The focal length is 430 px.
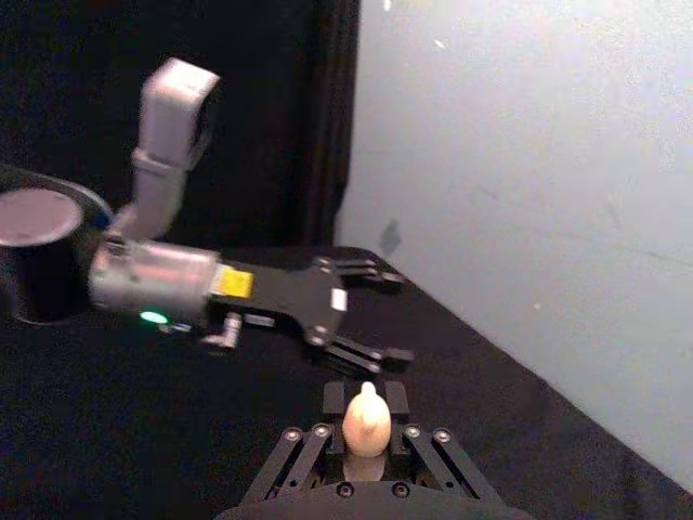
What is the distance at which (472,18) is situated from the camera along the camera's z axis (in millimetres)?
573

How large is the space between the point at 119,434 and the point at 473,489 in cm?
31.7

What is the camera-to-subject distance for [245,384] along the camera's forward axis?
416 mm

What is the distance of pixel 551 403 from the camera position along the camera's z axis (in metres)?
0.448

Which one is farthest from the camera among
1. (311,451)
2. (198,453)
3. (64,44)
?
(64,44)

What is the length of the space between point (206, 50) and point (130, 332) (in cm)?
58.2

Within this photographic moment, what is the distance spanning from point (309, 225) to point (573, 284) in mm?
603

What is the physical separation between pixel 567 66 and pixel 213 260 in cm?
41.8

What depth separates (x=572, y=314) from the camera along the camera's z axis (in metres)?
0.460

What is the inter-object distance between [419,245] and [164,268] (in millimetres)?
491

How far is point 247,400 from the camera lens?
0.395 m

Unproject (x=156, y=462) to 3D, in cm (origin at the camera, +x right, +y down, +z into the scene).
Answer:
(-14.0, 15.1, 31.6)

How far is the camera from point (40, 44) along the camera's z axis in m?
0.702

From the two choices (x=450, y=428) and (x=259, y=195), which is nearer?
(x=450, y=428)

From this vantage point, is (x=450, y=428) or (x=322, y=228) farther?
(x=322, y=228)

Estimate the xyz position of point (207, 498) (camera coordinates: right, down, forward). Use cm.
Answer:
(-9.5, 16.6, 29.3)

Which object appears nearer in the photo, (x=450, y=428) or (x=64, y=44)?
(x=450, y=428)

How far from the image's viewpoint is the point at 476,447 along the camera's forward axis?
1.236 ft

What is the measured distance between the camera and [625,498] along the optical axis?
13.42 inches

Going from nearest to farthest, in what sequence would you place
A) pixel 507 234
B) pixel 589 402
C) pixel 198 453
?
pixel 198 453 < pixel 589 402 < pixel 507 234

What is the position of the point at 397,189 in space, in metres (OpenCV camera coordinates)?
(0.096, -0.127, 0.761)

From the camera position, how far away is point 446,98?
63.0cm

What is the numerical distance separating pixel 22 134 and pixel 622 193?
0.906 meters
